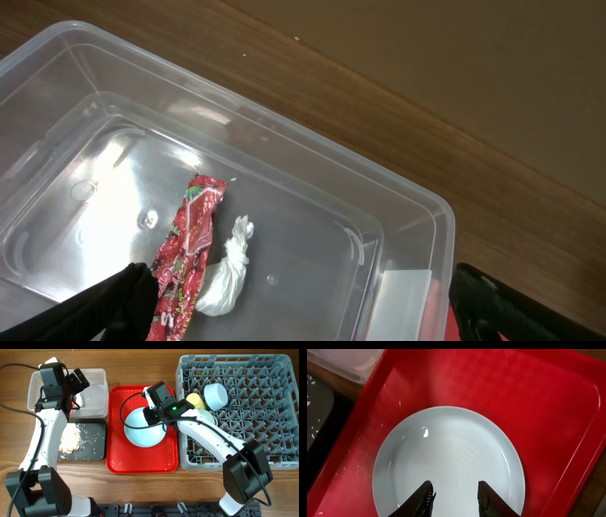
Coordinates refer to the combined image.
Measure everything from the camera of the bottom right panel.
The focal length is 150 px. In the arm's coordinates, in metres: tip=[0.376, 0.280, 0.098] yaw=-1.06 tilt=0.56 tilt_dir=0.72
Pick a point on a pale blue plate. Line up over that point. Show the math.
Pale blue plate: at (446, 461)
Spot straight below the gripper: (465, 468)
Gap right in the picture ≈ -0.024 m
Gap up in the picture ≈ 0.009 m
Picture right, in the arm's axes = (cos(yaw), sin(yaw)) = (cos(-1.06), sin(-1.06)) = (0.489, -0.872)
Picture up, in the arm's axes = (-sin(yaw), cos(yaw)) = (0.872, 0.489)
Move = gap right × picture right + gap up × picture up = -0.024 × (0.489, -0.872) + 0.009 × (0.872, 0.489) = (-0.004, 0.025) m
New position = tip + move = (0.376, 0.280) + (-0.004, 0.025) = (0.372, 0.305) m
Length of the move = √((-0.004)² + 0.025²) = 0.025 m
Lined up already (within 0.02 m)? 0.025 ≥ 0.02, so no
